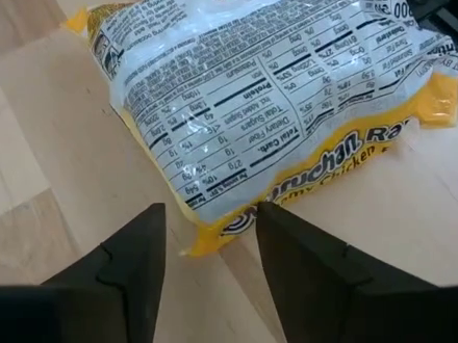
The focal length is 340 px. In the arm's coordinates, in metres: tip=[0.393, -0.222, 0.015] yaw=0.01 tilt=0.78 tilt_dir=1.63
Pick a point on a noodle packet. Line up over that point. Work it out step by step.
Noodle packet: pixel (277, 83)
Spot straight below the gripper: (216, 217)
Gap right in the image ≈ 0.020 m
Gap up in the image ≈ 0.038 m
Image right, in the arm's axes = (cos(yaw), sin(yaw)) = (cos(0.01), sin(0.01)) = (1.000, 0.010)
Image up, in the arm's axes = (-sin(yaw), cos(yaw)) = (-0.010, 1.000)
Move = gap right * image right + gap up * image up = 0.020 * (1.000, 0.010) + 0.038 * (-0.010, 1.000) = (0.020, 0.038) m
Goal = tip + move = (0.393, -0.222) + (0.020, 0.038) = (0.413, -0.184) m
Distance to move = sqrt(0.020^2 + 0.038^2) = 0.043 m
Lined up before moving (within 0.02 m)? 0.043 >= 0.02, so no
